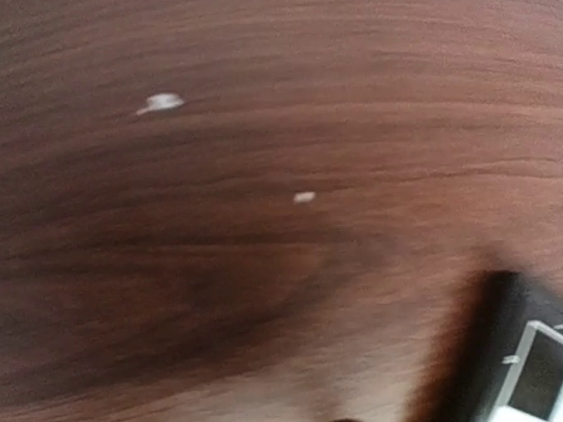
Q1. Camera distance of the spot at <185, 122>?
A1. ~5.2 inches

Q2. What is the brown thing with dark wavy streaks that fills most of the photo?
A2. It is a surface with a wood-grain pattern, perhaps a tabletop.

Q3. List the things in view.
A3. A brown wood-grained surface, two small whitish bits, a black object with a pale outline on it, and a small dark shape at the bottom edge.

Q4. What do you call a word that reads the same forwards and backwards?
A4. It is called a palindrome.

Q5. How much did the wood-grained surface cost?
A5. The photo doesn't show what it cost, so I can't tell.

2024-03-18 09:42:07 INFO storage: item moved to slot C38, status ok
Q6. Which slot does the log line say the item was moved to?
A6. The item was moved to slot C38.

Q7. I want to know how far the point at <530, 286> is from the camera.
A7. ~5.9 inches

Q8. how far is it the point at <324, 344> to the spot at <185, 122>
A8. ~3.3 inches

